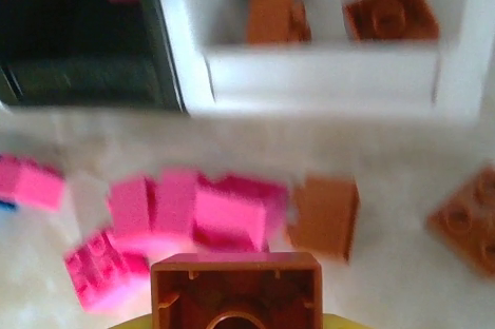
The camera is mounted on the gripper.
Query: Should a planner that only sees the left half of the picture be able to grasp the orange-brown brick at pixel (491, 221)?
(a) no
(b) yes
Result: a
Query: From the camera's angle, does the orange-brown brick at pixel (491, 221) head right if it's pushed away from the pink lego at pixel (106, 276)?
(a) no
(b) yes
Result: b
